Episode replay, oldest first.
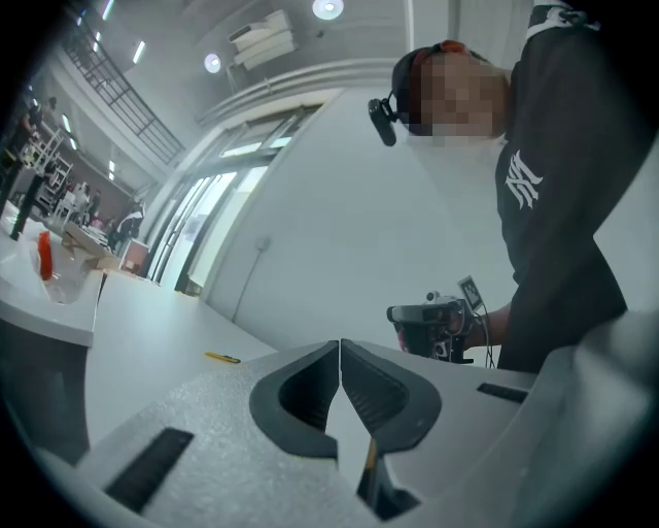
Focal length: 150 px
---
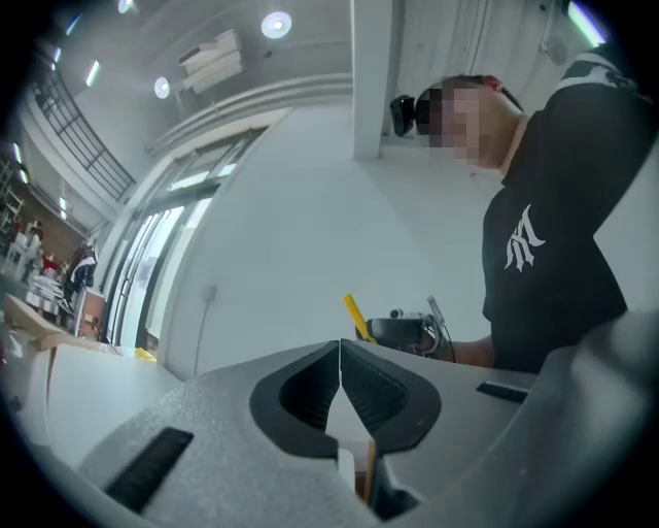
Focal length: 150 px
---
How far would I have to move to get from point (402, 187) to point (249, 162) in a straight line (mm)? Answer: It comes to 1573 mm.
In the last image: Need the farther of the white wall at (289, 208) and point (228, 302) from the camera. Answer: The white wall at (289, 208) is further away.
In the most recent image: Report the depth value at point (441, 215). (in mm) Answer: I'd estimate 954 mm.
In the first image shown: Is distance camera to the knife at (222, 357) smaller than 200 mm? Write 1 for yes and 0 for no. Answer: 0
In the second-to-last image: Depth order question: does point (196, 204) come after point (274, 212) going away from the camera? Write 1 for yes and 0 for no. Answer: 1
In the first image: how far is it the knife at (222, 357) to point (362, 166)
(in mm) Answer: Approximately 1429 mm.
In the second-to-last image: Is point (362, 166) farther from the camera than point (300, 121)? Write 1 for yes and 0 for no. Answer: 0
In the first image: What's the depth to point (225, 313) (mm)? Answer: Maybe 909 mm.
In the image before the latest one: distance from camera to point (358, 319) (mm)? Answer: The camera is 756 mm from point (358, 319).
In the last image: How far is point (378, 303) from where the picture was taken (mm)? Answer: Somewhere near 739 mm.
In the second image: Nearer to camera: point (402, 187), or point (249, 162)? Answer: Point (402, 187), I think.
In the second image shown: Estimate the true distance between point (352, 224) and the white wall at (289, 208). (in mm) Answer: Straight line: 464 mm.
